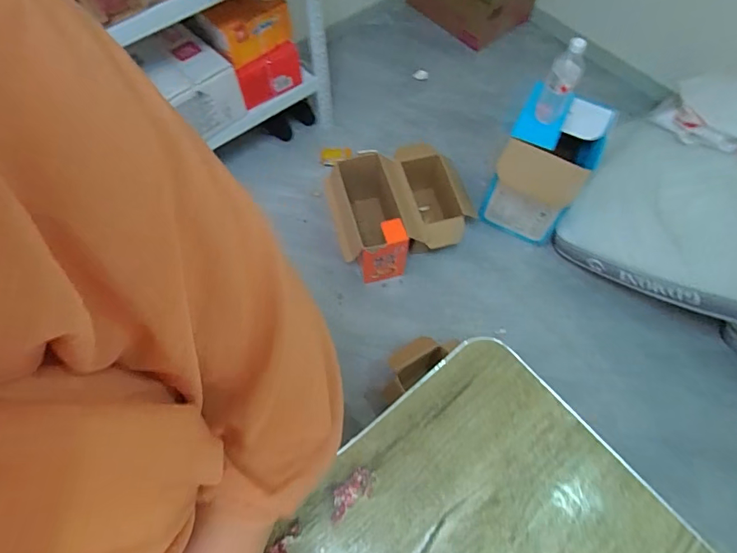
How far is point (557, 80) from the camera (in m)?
1.089
